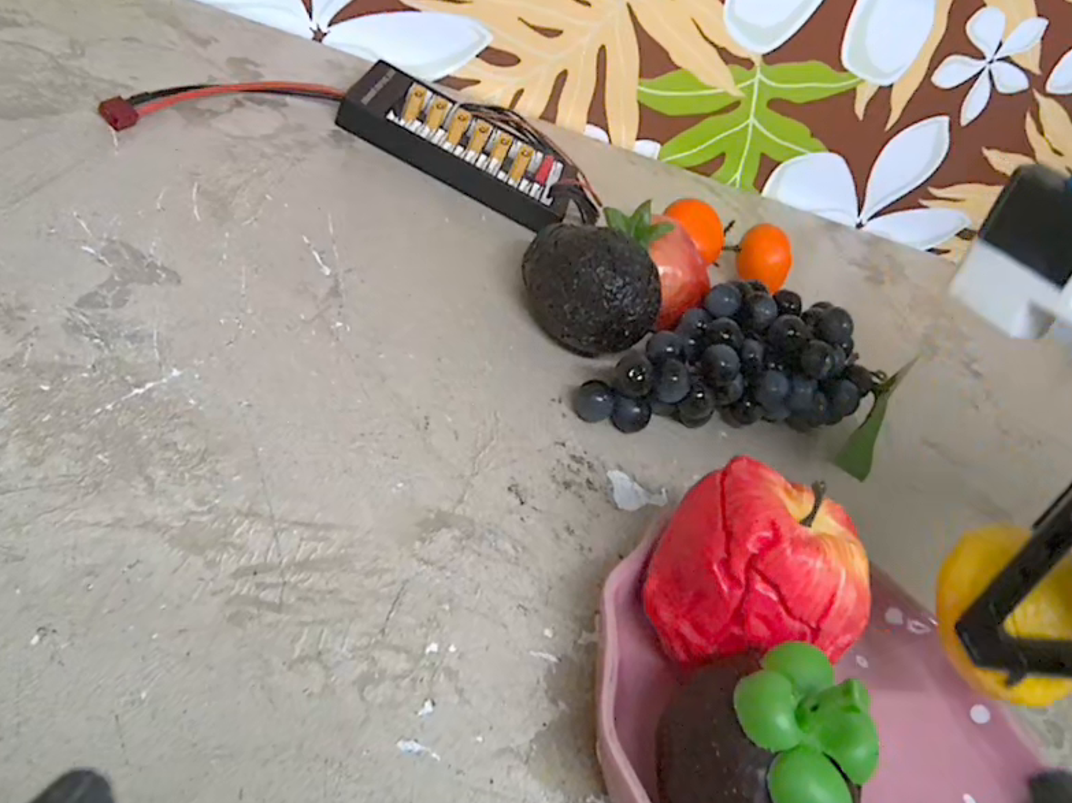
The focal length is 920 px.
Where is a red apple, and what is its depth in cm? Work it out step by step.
Position in the image: (759, 576)
Edge pixels: (649, 562), (866, 556)
Size in the image = √((866 - 649)² + (562 - 556)²) = 217 px
True size ≈ 7.2 cm
Depth = focal length × true size / size in the image = 920 × 7.2 / 217 = 30.5 cm
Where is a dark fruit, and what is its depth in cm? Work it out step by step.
Position in the image: (586, 274)
Edge pixels: (523, 289), (660, 289)
Size in the image = 660 - 523 = 137 px
True size ≈ 6.6 cm
Depth = focal length × true size / size in the image = 920 × 6.6 / 137 = 44.3 cm
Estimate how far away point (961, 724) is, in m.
0.375
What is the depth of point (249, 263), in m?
0.396
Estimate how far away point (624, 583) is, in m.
0.325
